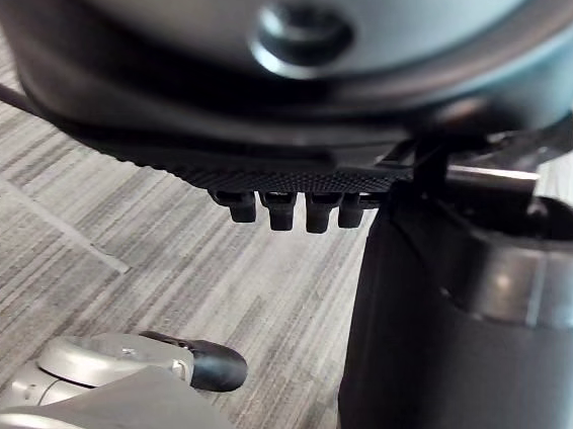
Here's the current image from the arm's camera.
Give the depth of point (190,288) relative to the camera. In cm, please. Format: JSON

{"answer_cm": 56.5}

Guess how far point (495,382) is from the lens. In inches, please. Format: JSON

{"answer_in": 1.7}

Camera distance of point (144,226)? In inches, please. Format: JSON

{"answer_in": 22.8}

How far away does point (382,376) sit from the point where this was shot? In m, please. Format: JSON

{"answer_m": 0.058}

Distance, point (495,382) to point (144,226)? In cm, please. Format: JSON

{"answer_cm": 61.1}

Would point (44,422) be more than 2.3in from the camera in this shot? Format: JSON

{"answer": true}

